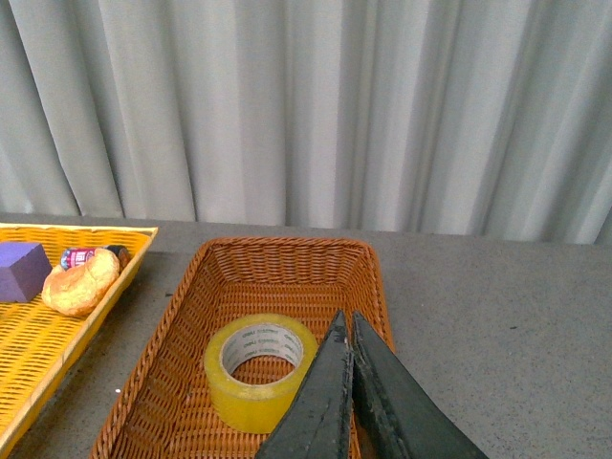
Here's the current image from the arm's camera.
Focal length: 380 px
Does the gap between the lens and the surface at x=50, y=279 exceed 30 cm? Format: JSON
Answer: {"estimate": true}
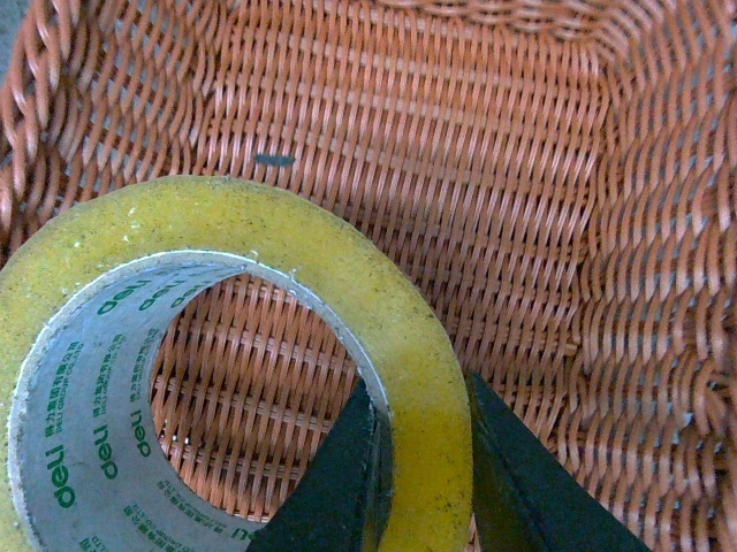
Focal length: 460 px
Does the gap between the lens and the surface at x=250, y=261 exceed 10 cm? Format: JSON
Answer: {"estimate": false}
